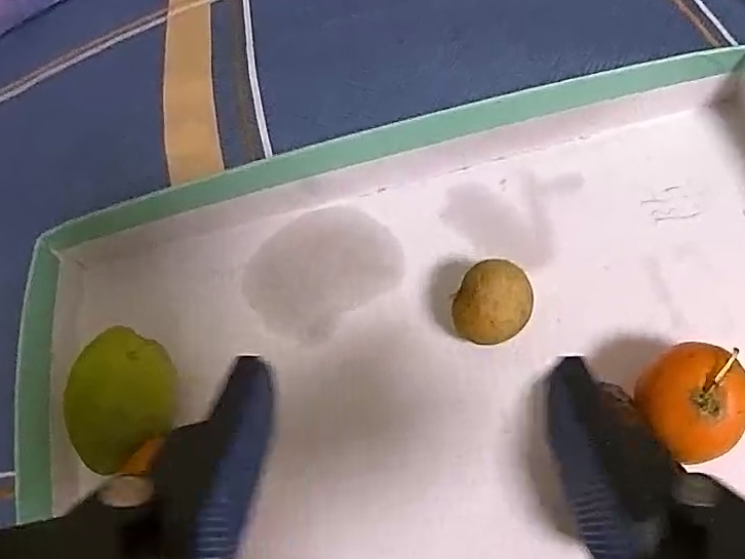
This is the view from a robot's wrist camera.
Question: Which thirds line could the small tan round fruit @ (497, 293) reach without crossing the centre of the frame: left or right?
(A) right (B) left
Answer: (A)

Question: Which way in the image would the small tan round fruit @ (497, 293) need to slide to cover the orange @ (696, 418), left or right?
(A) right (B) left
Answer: (A)

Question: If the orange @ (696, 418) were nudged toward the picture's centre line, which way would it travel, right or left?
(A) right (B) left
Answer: (B)

